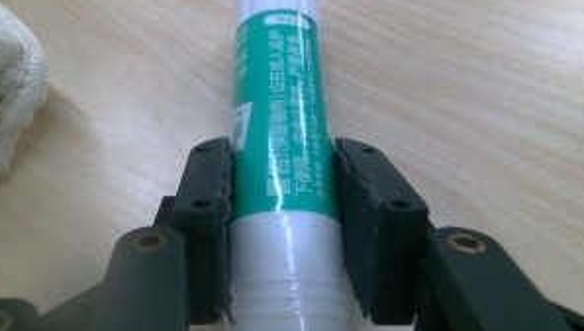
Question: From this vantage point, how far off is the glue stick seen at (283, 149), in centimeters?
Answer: 9.0 cm

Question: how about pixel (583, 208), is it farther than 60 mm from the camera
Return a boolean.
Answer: true

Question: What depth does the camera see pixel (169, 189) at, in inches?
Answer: 4.6 in

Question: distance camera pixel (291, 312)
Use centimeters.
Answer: 7.7 cm

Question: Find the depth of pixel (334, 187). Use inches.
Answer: 3.6 in

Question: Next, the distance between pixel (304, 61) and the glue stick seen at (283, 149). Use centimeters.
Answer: 2.4 cm

